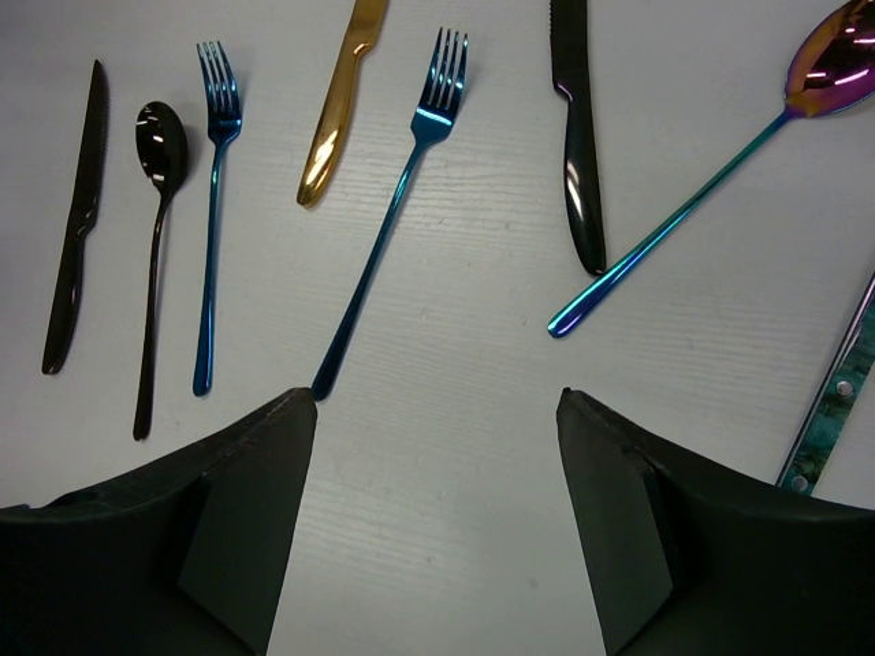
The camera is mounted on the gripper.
the gold knife near (360,23) left/right of gripper	left
jaw tip to the blue fork near (432,122) distance	19.9 cm
claw tip to the black knife near (92,151) distance	33.8 cm
forward reach from fingertips to the gold knife near (360,23)	25.7 cm
